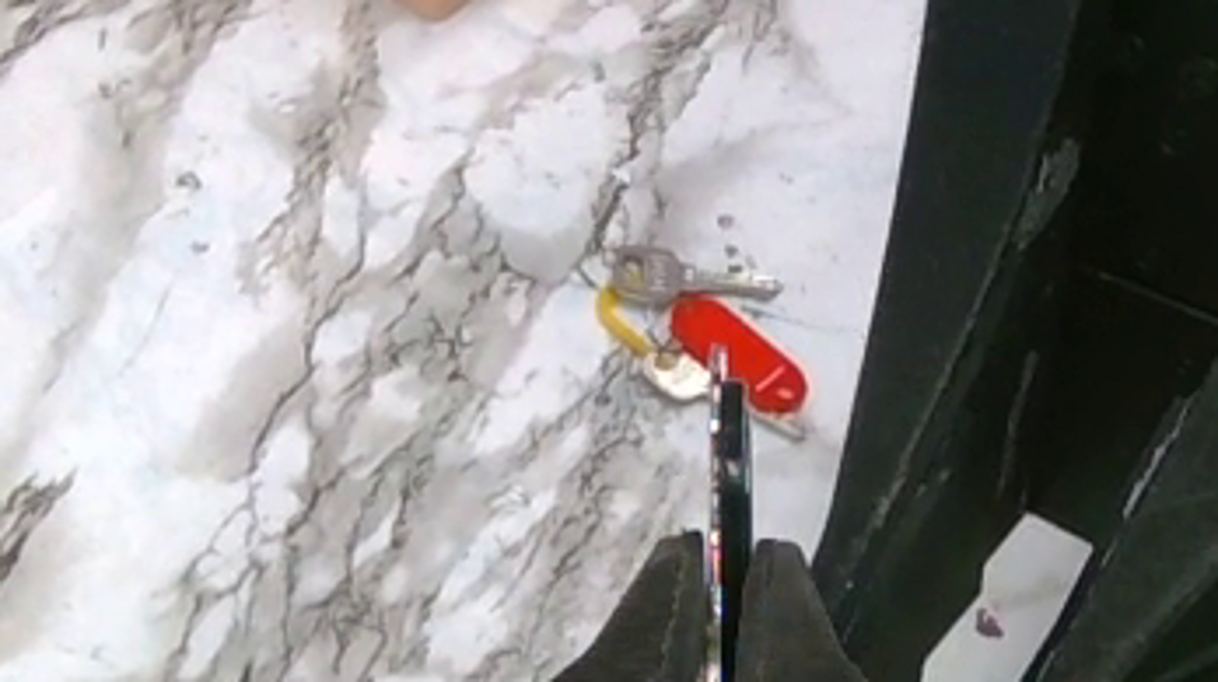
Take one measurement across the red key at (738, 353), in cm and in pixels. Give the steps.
True span ≈ 5.0 cm
Opposite edges: (676, 302), (800, 405)
Span in pixels = √((800 - 676)² + (405 - 302)²) = 161 px
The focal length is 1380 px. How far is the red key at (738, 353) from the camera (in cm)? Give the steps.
Distance = focal length × true span / span in pixels = 1380 × 5.0 / 161 = 42.9 cm
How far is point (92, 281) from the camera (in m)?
0.396
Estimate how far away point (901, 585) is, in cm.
17.9
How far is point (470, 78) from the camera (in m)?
0.459
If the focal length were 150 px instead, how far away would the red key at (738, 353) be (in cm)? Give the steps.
Distance = focal length × true span / span in pixels = 150 × 5.0 / 161 = 4.7 cm
